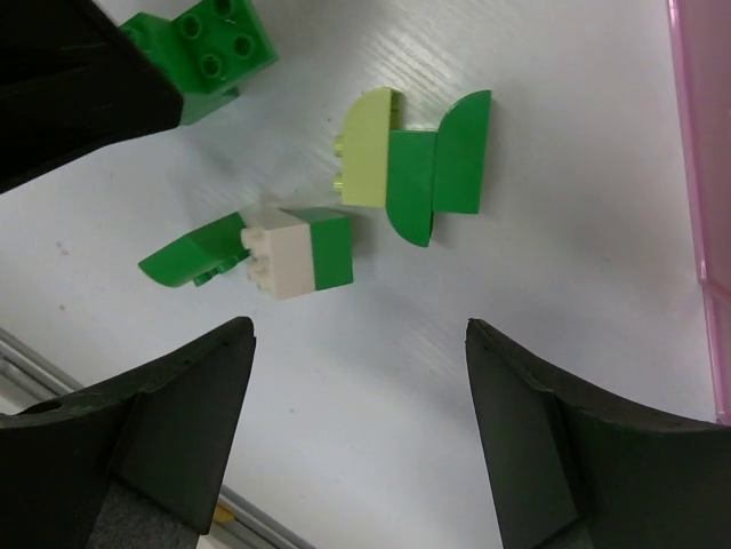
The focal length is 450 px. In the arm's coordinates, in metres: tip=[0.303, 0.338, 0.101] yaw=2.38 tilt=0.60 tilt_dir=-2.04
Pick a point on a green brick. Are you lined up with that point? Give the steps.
Green brick: pixel (331, 233)
Where the gripper would land, going straight down: (397, 260)
Offset right in the picture ~ -0.025 m
Offset up in the picture ~ 0.019 m
Picture right, in the arm's axes = (cos(yaw), sin(yaw)) = (cos(2.38), sin(2.38)) = (-0.724, 0.690)
Picture up, in the arm's axes = (-sin(yaw), cos(yaw)) = (-0.690, -0.724)
Move = offset right * picture right + offset up * picture up = -0.025 * (-0.724, 0.690) + 0.019 * (-0.690, -0.724) = (0.005, -0.031) m
Goal = tip + move = (0.303, 0.338) + (0.005, -0.031) = (0.308, 0.307) m
Length of the move = sqrt(0.005**2 + (-0.031)**2) = 0.031 m
Lined up (within 0.02 m)? 0.031 >= 0.02, so no
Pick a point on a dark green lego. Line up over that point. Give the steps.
Dark green lego: pixel (217, 45)
Where the gripper would land, going straight down: (397, 260)
Offset right in the picture ~ -0.069 m
Offset up in the picture ~ 0.096 m
Picture right, in the arm's axes = (cos(yaw), sin(yaw)) = (cos(2.38), sin(2.38)) = (-0.724, 0.690)
Picture up, in the arm's axes = (-sin(yaw), cos(yaw)) = (-0.690, -0.724)
Move = offset right * picture right + offset up * picture up = -0.069 * (-0.724, 0.690) + 0.096 * (-0.690, -0.724) = (-0.016, -0.117) m
Goal = tip + move = (0.303, 0.338) + (-0.016, -0.117) = (0.287, 0.221) m
Length of the move = sqrt((-0.016)**2 + (-0.117)**2) = 0.118 m
Already lined up (within 0.02 m)? 0.118 >= 0.02, so no
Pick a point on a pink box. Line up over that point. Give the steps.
Pink box: pixel (699, 22)
Where the gripper would land, going straight down: (397, 260)
Offset right in the picture ~ 0.116 m
Offset up in the picture ~ 0.103 m
Picture right, in the arm's axes = (cos(yaw), sin(yaw)) = (cos(2.38), sin(2.38)) = (-0.724, 0.690)
Picture up, in the arm's axes = (-sin(yaw), cos(yaw)) = (-0.690, -0.724)
Move = offset right * picture right + offset up * picture up = 0.116 * (-0.724, 0.690) + 0.103 * (-0.690, -0.724) = (-0.155, 0.005) m
Goal = tip + move = (0.303, 0.338) + (-0.155, 0.005) = (0.148, 0.343) m
Length of the move = sqrt((-0.155)**2 + 0.005**2) = 0.155 m
Already lined up (within 0.02 m)? 0.155 >= 0.02, so no
